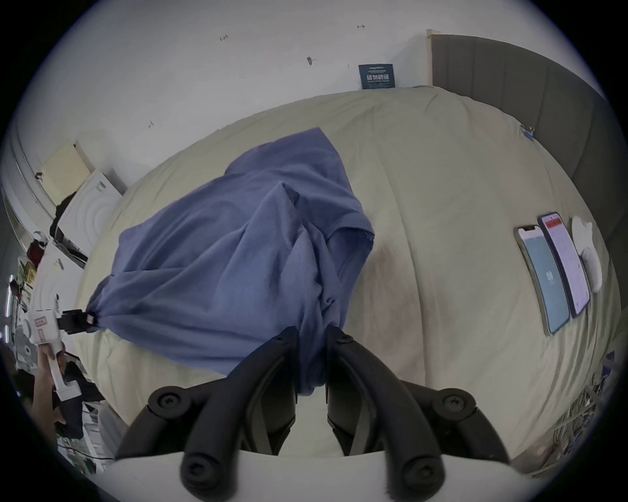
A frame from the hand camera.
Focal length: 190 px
**Which has more distance from the camera: pixel (221,132) or pixel (310,343)?**
pixel (221,132)

**Depth of pixel (305,415) from the viewer (mm)? Leave out the unit.**
118

**pixel (313,396) further than 70 mm from cam**
Yes.

**What's the distance to pixel (262,99) from the camera position (mm)? Leave out the unit.**
699

**How far does the camera sit from pixel (190,135) (mm)? Leave out the unit.**
783

**the depth at pixel (183,173) (mm)? Leave out the unit.**
468

